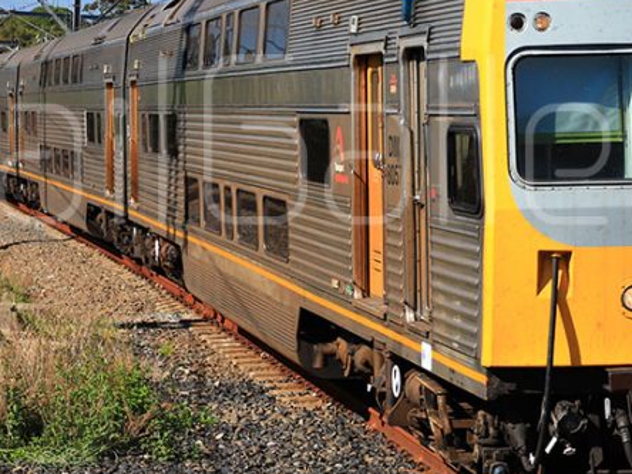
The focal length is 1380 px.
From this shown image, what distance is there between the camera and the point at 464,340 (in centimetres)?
736

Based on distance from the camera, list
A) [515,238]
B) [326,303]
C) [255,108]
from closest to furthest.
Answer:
[515,238] < [326,303] < [255,108]

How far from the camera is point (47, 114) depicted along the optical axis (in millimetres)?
26020

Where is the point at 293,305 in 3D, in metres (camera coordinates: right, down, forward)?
(-0.18, 0.55, 11.23)

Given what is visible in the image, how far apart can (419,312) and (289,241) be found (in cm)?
313

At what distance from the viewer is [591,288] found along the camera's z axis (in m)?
6.96

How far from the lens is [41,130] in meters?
27.0

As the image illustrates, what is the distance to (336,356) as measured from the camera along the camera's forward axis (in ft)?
36.1

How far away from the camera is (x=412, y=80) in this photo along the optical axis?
8.27m

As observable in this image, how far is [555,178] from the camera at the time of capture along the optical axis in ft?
23.1

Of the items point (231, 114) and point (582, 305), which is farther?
point (231, 114)

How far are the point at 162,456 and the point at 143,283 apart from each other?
9.31 meters

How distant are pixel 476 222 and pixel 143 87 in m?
11.0

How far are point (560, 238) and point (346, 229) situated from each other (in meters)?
2.91

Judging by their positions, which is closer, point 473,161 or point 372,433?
point 473,161

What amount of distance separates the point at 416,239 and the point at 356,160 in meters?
1.24

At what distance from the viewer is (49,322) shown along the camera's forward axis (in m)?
14.4

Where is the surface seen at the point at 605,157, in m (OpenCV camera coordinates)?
(1.50, -0.41, 7.08)

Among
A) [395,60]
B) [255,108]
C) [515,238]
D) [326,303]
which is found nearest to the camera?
[515,238]

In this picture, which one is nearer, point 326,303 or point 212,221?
point 326,303

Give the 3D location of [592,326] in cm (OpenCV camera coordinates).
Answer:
(140, 45, 697)

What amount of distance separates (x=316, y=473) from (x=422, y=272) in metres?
1.78

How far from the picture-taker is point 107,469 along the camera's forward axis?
944 cm
